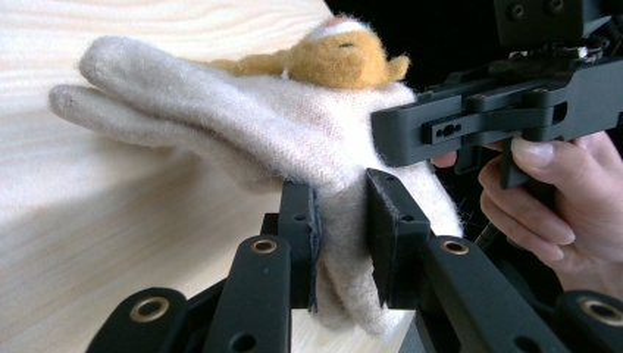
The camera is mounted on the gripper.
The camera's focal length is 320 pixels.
Relative to the camera, the spot at pixel x=102, y=166 sits at a depth of 187 millimetres.
Between the spot at pixel x=279, y=158 and the spot at pixel x=529, y=222, the nearer to the camera turns out to be the spot at pixel x=279, y=158.
The spot at pixel x=467, y=162 lies at roughly 185 millimetres from the camera.
The spot at pixel x=204, y=262 sits 204 millimetres from the camera.
A string stretched from the spot at pixel x=102, y=166 to the spot at pixel x=204, y=262 would measure 84 millimetres.
Taking depth into account, the spot at pixel x=279, y=158 and the spot at pixel x=529, y=222 are 164 millimetres apart.
The spot at pixel x=100, y=261 sits 167 millimetres from the camera.
As the crow flies, the spot at pixel x=135, y=191 to the spot at pixel x=100, y=261 is 44 millimetres.
